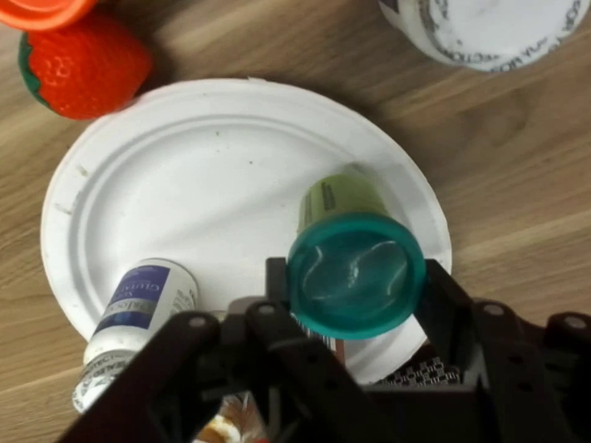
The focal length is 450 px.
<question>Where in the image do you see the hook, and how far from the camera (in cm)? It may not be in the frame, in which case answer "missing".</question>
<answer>missing</answer>
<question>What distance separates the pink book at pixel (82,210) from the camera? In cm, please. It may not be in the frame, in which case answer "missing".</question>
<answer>missing</answer>
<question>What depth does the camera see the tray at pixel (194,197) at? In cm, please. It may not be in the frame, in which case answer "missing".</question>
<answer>23.8 cm</answer>
